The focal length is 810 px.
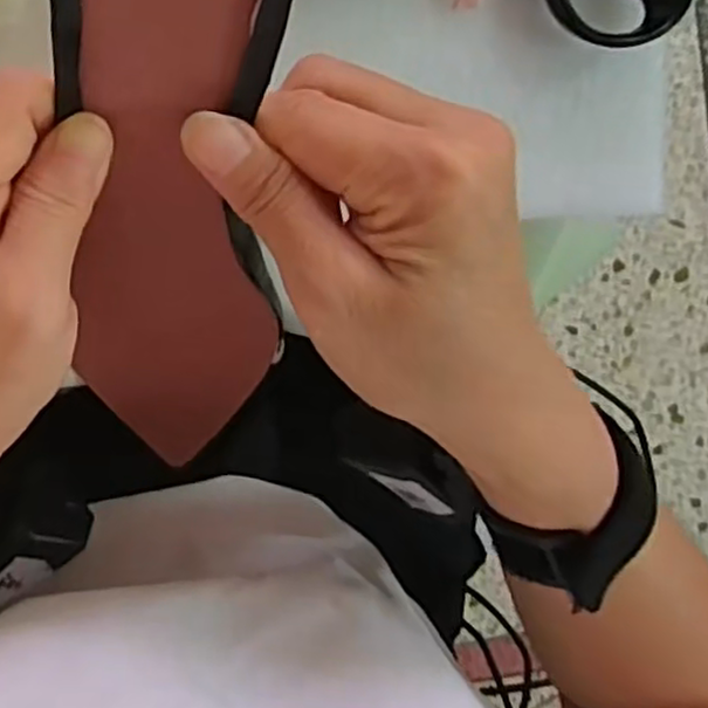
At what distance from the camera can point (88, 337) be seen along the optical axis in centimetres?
27.0

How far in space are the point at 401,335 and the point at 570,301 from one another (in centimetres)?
91.9

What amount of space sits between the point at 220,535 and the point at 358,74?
0.22 metres

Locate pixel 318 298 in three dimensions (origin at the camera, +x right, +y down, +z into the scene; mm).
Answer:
(-10, -14, 194)

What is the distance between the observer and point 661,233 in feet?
3.59

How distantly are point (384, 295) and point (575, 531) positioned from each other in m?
0.12

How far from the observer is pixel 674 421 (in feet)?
3.71

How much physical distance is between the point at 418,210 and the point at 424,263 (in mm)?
13

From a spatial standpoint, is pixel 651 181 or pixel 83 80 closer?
pixel 83 80

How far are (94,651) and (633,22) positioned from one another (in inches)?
10.61

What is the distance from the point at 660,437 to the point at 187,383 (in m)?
0.95

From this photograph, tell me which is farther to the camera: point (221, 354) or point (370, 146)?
point (221, 354)

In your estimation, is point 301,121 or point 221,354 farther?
point 221,354

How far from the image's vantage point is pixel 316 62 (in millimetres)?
207

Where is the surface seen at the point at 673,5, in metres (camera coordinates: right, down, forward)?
(0.104, -0.118, 0.290)

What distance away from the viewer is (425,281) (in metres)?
0.19

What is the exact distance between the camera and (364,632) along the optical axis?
0.26 meters

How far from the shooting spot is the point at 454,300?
0.641ft

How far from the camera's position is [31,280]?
18.9cm

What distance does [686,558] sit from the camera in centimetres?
31.8

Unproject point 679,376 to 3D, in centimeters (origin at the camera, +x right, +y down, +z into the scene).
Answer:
(39.7, 2.3, 112.2)
